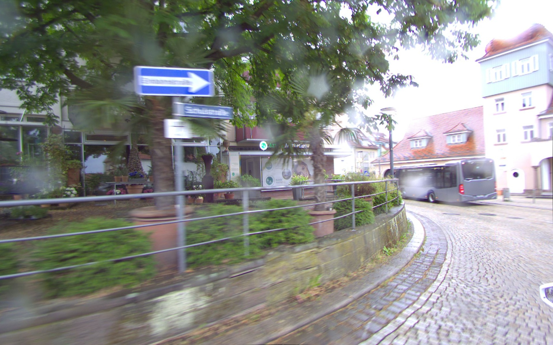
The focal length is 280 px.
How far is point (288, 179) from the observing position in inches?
691

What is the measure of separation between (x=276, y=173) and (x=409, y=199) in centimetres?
1312

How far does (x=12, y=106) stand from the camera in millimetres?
10786

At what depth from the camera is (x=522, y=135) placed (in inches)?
1196

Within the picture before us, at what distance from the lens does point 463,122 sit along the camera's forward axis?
35.4 metres

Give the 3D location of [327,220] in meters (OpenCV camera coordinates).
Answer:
(0.83, 0.76, 4.80)

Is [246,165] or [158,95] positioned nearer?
[158,95]

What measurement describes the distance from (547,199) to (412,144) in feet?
63.6

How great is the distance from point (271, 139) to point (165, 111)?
1.83 meters

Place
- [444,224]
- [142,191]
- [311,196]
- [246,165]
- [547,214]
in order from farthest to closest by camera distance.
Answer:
[246,165] > [547,214] > [142,191] > [444,224] > [311,196]

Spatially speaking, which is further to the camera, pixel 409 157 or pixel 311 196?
pixel 409 157

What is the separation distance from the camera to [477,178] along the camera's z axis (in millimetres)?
18751

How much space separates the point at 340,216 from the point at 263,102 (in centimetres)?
259

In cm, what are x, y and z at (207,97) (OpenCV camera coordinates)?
(-82, -86, 330)

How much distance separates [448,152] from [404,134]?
8.64 meters

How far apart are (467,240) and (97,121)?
28.4 feet

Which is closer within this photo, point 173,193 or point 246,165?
point 173,193

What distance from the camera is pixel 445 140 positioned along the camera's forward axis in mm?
35181

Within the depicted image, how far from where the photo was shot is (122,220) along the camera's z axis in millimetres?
6300

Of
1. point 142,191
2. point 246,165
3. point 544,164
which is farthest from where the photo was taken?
point 544,164

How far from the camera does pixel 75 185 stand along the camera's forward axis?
11.0 meters

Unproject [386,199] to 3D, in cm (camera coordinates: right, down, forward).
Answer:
(290, 64, 760)

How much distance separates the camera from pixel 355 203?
5.61 m
